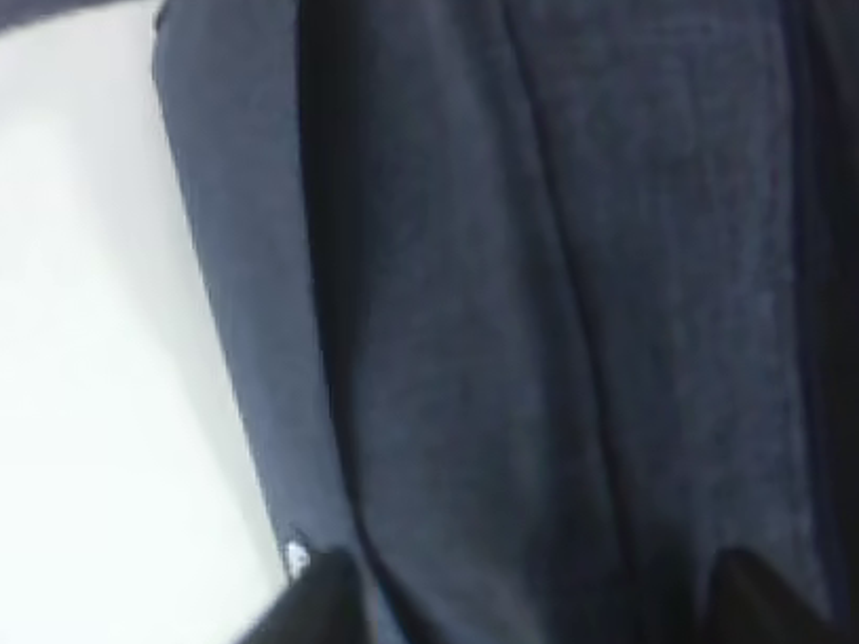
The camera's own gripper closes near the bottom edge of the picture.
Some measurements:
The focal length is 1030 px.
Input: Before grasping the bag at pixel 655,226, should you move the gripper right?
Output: yes
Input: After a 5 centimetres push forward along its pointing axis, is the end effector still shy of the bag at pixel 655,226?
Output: no
